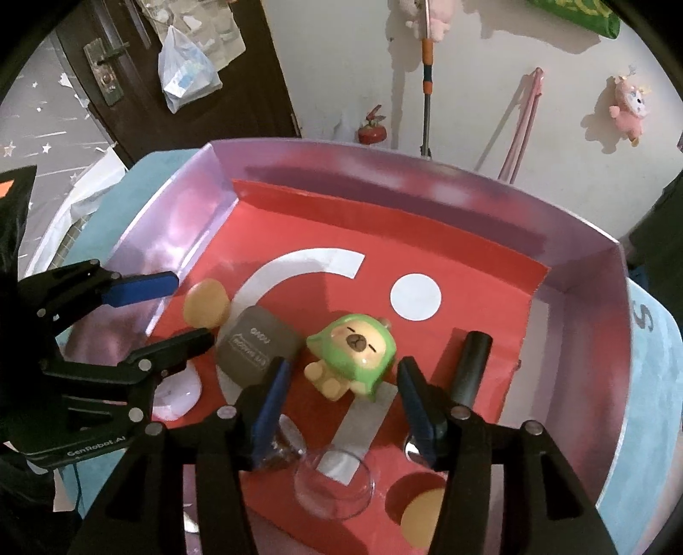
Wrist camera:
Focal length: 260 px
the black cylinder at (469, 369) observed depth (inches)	4.7
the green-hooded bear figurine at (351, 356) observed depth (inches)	4.6
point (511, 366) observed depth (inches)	5.1
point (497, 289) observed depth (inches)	5.9
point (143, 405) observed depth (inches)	3.2
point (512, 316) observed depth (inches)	5.5
